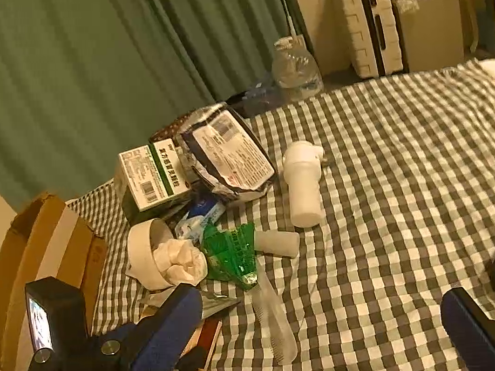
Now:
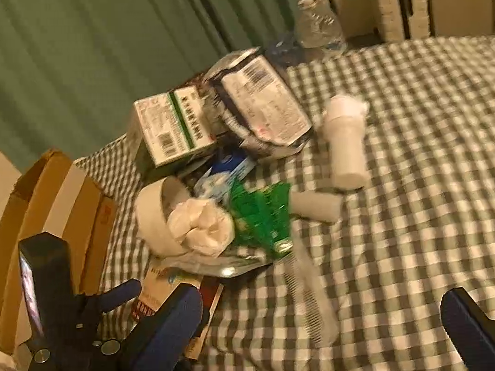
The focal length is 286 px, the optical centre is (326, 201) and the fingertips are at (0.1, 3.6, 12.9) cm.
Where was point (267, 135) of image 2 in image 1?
[234, 182]
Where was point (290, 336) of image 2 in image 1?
[257, 356]
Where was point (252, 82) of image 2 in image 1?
[219, 134]
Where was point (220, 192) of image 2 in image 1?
[196, 234]
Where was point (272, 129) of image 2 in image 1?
[239, 176]
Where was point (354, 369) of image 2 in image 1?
out of view
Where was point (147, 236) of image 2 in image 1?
[136, 271]
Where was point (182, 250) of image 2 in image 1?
[165, 284]
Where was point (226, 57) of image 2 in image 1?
[197, 111]
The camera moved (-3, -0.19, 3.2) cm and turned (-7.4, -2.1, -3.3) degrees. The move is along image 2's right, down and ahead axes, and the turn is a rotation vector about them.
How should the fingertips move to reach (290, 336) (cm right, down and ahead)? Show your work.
Same point in image 1: (257, 356)
Lens distortion: too large to triangulate
Depth ~ 19.7 cm
Right of the camera ~ -2.7 cm
Down from the camera ~ 10.1 cm
From the fingertips = (right, down, depth) - fingertips = (-2.7, 10.1, 19.7) - (0.1, 3.6, 12.9) = (-2.8, 6.5, 6.8) cm
Between the fingers? no
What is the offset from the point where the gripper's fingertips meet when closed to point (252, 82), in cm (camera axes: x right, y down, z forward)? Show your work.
Same point in image 1: (219, 134)
Lens distortion: too large to triangulate
Depth ~ 26.9 cm
Right of the camera ~ -7.6 cm
Down from the camera ~ -12.3 cm
From the fingertips = (right, down, depth) - fingertips = (-7.6, -12.3, 26.9) - (0.1, 3.6, 12.9) = (-7.7, -15.9, 14.0) cm
Between the fingers? no
